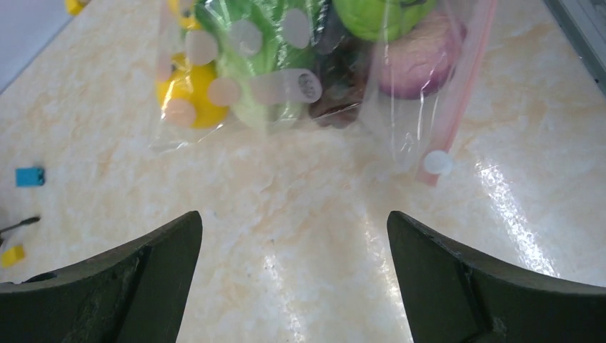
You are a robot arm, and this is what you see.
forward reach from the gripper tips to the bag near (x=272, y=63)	12.6 cm
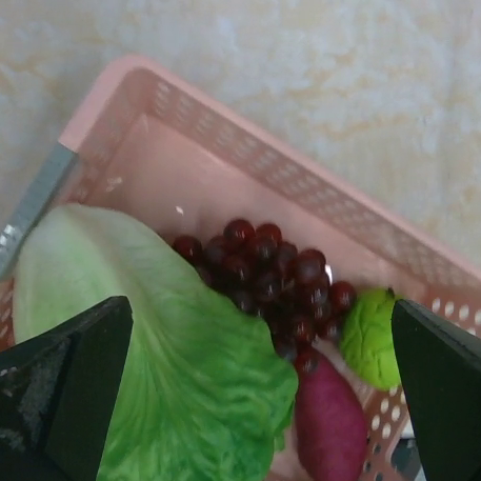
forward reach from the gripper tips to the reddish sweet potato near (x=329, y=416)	3.5 cm
